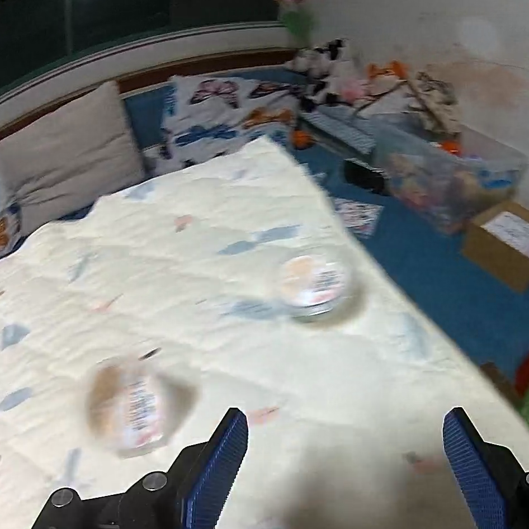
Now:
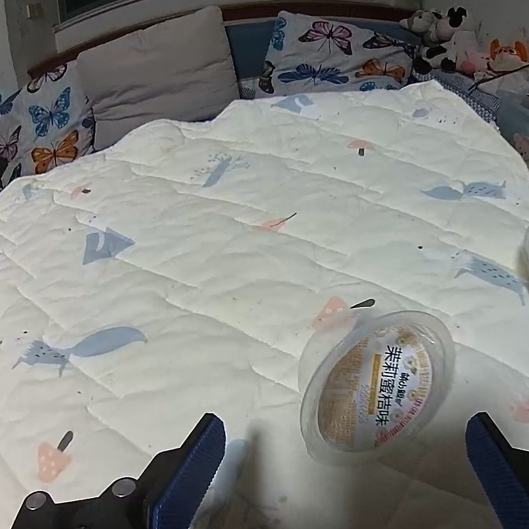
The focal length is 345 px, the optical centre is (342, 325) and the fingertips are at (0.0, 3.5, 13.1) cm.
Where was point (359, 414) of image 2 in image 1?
[121, 423]
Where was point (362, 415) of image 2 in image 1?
[123, 424]
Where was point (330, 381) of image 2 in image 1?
[96, 404]
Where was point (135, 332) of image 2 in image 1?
[29, 391]
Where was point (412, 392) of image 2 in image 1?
[157, 406]
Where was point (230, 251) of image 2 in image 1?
[78, 331]
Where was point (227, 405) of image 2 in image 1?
[72, 429]
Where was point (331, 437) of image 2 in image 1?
[103, 437]
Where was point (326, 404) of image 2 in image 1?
[94, 417]
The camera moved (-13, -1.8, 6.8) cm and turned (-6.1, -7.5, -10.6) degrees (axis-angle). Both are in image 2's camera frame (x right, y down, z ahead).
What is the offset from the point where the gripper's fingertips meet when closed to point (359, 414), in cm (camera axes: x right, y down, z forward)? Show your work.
Same point in image 1: (121, 423)
Lens distortion: too large to triangulate
Depth ≈ 13.5 cm
Right of the camera = (x - centre x) * depth / focal length = (359 - 342) * 13.5 / 345 = 0.7 cm
Down from the camera = (y - centre y) * depth / focal length = (414 - 325) * 13.5 / 345 = 3.5 cm
From the fingertips = (right, down, depth) - fingertips = (0.7, 3.5, 13.5) - (0.0, 3.5, 13.1) = (0.7, 0.0, 0.4) cm
If I closed now, would that point be between the fingertips? yes
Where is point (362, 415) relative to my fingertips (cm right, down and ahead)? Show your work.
Same point in image 1: (123, 424)
Lens distortion: too large to triangulate
Depth ≈ 13.6 cm
Right of the camera ≈ 0.8 cm
Down from the camera ≈ 3.7 cm
From the fingertips = (right, down, depth) - fingertips = (0.8, 3.7, 13.6) - (0.0, 3.5, 13.1) = (0.8, 0.2, 0.5) cm
If I closed now, would that point be between the fingertips? yes
